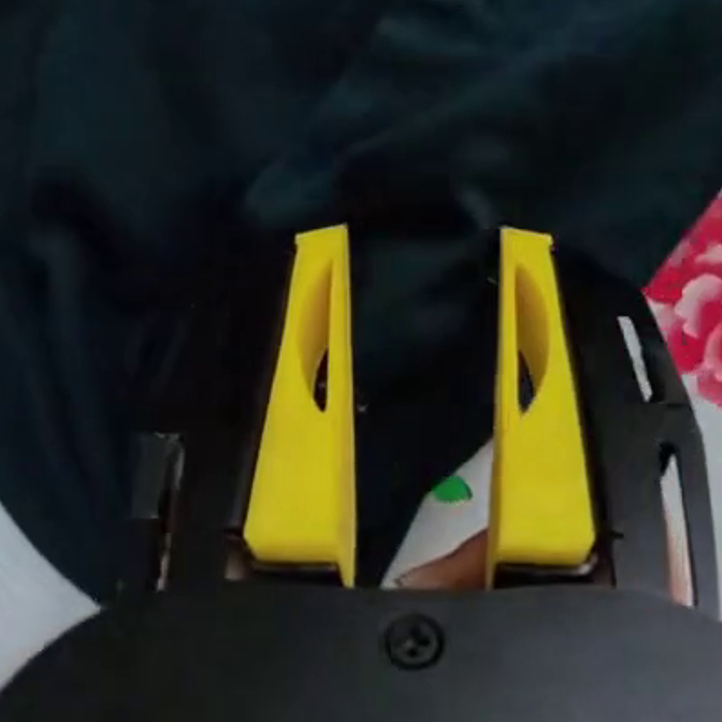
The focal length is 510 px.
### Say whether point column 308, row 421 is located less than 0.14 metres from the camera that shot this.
yep

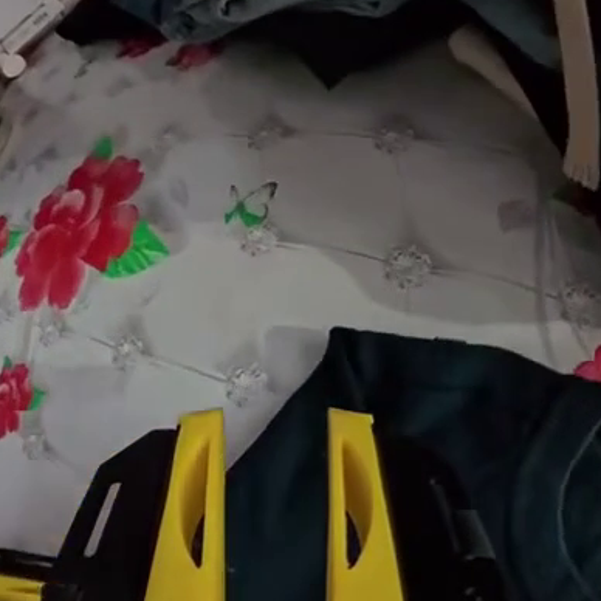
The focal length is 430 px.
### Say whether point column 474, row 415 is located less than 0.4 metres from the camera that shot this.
yep

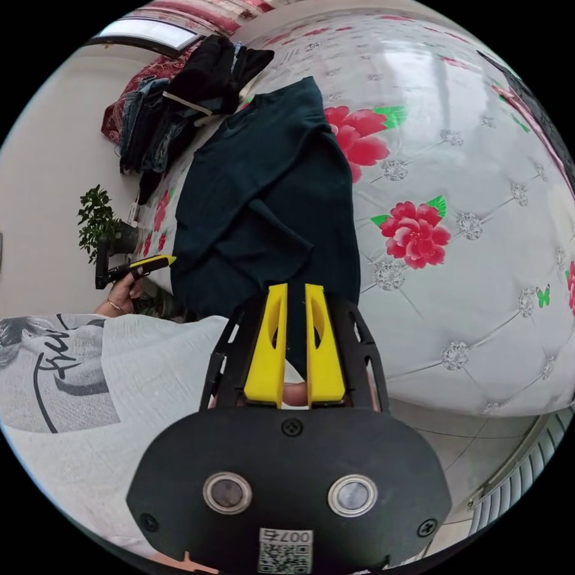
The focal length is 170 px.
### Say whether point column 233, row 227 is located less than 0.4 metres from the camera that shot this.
yep

